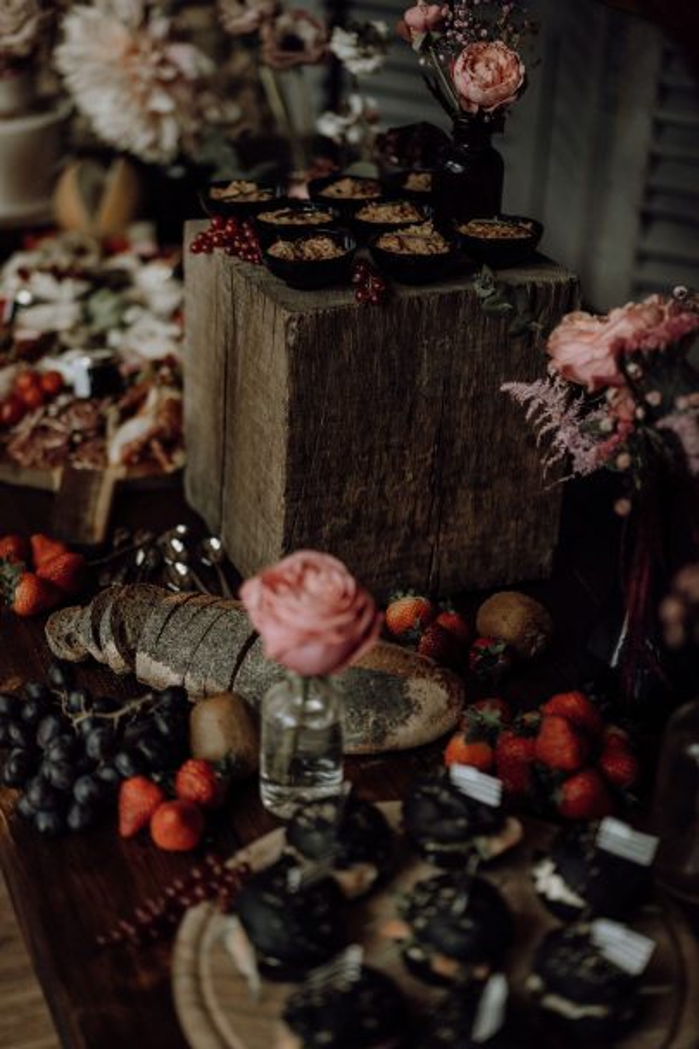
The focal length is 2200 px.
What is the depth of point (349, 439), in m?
1.833
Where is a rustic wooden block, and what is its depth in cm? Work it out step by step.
Position in the image: (368, 428)
Endpoints: (185, 359), (558, 497)
Size in pixels = √((558 − 185)² + (497 − 359)²) = 398 px
True size ≈ 33.7 cm
Distance from the camera = focal length × true size / size in pixels = 2200 × 33.7 / 398 = 186.3 cm
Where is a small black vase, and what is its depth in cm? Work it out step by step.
Position in the image: (470, 173)
Endpoints: (459, 223), (480, 118)
Size in pixels = √((480 − 459)² + (223 − 118)²) = 107 px
True size ≈ 9.1 cm
Distance from the camera = focal length × true size / size in pixels = 2200 × 9.1 / 107 = 187.1 cm
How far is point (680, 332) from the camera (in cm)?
159.5
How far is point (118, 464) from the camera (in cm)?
214.2
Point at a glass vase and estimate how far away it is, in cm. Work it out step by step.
Position in the image: (301, 744)
Endpoints: (289, 818), (309, 678)
Size in pixels = √((309 − 289)² + (818 − 678)²) = 141 px
True size ≈ 10.3 cm
Distance from the camera = focal length × true size / size in pixels = 2200 × 10.3 / 141 = 160.7 cm
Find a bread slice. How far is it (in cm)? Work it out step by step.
Position in the image: (218, 651)
Endpoints: (195, 696), (240, 603)
Size in pixels = √((240 − 195)² + (696 − 603)²) = 103 px
True size ≈ 8.2 cm
Distance from the camera = focal length × true size / size in pixels = 2200 × 8.2 / 103 = 175.1 cm
